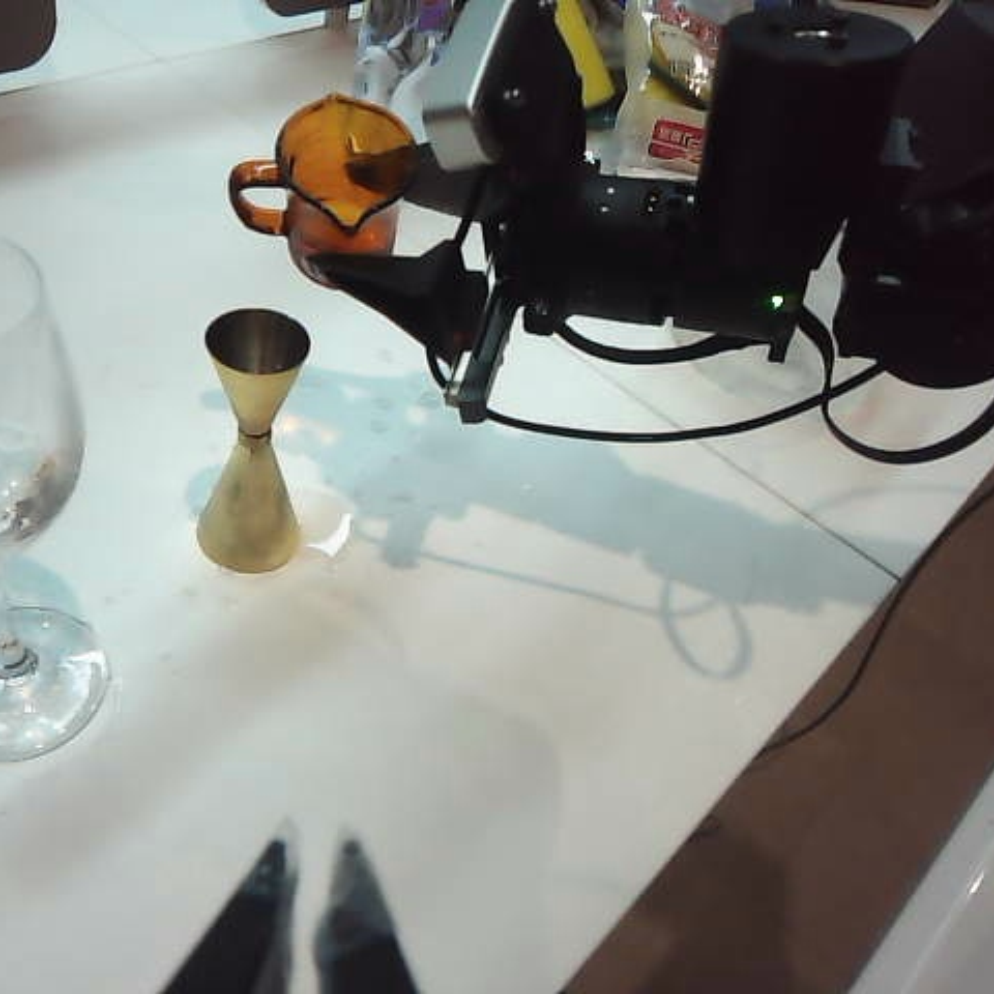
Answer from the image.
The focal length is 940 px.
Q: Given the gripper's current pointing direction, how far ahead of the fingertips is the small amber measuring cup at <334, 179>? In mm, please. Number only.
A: 343
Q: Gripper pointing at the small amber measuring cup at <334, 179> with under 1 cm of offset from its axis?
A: Nope
